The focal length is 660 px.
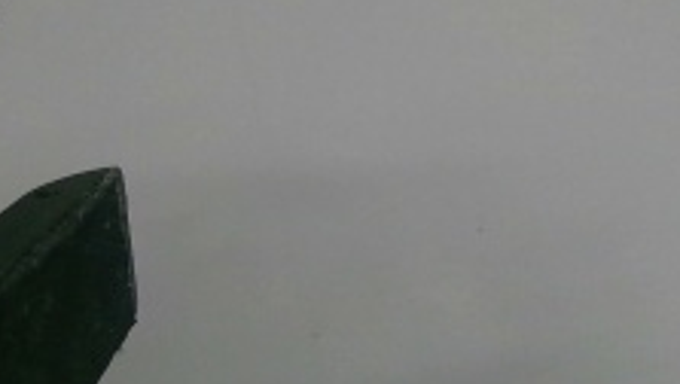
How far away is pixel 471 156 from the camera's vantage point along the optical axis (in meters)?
0.22

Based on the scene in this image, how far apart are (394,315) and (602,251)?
2.73 inches

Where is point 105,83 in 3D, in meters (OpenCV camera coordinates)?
(-0.079, -0.037, 0.223)

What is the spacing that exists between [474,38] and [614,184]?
8.2 cm

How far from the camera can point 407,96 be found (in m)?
0.23

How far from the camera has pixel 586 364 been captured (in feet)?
0.58

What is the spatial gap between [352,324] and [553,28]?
0.16 meters

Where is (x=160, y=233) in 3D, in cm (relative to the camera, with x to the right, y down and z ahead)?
(-5.1, 1.1, 19.0)

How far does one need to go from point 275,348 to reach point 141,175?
0.07 m

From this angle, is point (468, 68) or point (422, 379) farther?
point (468, 68)

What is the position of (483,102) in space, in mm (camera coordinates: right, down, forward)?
(52, -33, 237)

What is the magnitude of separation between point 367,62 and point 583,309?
0.12 m

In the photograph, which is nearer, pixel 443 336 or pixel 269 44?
pixel 443 336

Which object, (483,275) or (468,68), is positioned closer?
(483,275)

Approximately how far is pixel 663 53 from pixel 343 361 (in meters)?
0.19

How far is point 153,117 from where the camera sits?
0.709ft

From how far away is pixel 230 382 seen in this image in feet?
0.54

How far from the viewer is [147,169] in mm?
203

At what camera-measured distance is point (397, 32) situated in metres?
0.26

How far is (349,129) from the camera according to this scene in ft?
0.73

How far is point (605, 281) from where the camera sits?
0.19m
